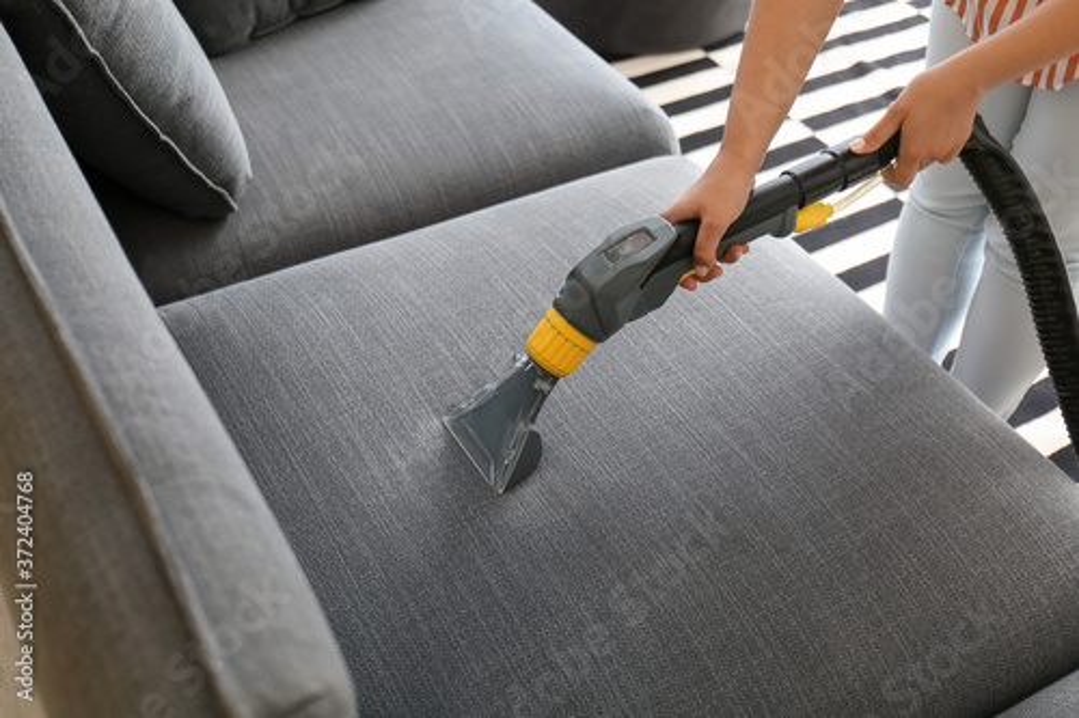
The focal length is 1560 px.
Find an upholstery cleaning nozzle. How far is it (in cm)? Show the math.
Location: (626, 300)
Opposite edges: (458, 438), (894, 136)
Size in the image = √((894 − 458)² + (438 − 136)²) = 530 px
True size ≈ 46.4 cm
Depth = focal length × true size ÷ size in the image = 1560 × 46.4 ÷ 530 = 136.6 cm
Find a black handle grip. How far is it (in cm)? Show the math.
Location: (788, 197)
Opposite edges: (657, 268), (898, 141)
Size in the image = √((898 − 657)² + (268 − 141)²) = 272 px
True size ≈ 24.7 cm
Depth = focal length × true size ÷ size in the image = 1560 × 24.7 ÷ 272 = 141.7 cm
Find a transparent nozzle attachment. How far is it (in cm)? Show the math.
Location: (503, 423)
Opposite edges: (484, 477), (527, 356)
Size in the image = √((527 − 484)² + (477 − 356)²) = 128 px
True size ≈ 11.6 cm
Depth = focal length × true size ÷ size in the image = 1560 × 11.6 ÷ 128 = 141.4 cm
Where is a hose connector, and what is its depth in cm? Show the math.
Location: (557, 346)
Opposite edges: (540, 322), (575, 369)
Size in the image = √((575 − 540)² + (369 − 322)²) = 59 px
True size ≈ 5.1 cm
Depth = focal length × true size ÷ size in the image = 1560 × 5.1 ÷ 59 = 134.8 cm
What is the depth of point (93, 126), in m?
1.547
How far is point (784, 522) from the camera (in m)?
1.401
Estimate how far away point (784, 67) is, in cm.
143.3
